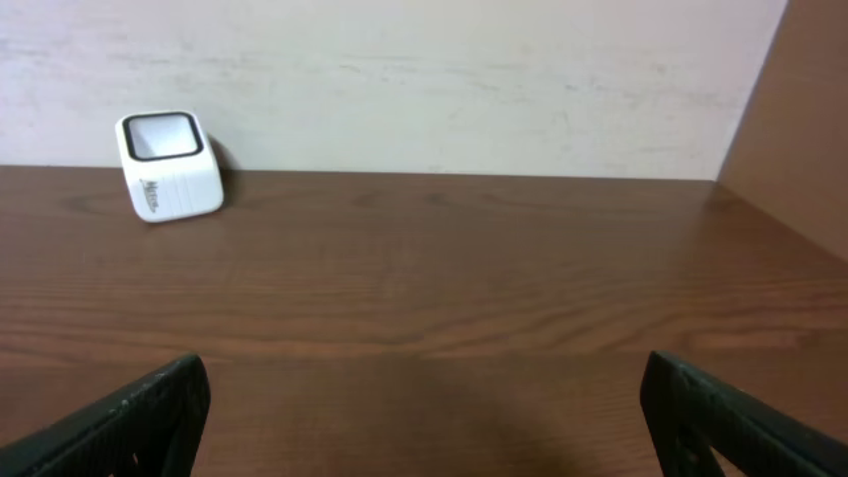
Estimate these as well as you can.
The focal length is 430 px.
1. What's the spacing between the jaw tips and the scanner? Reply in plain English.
About 44.7 cm from the scanner.
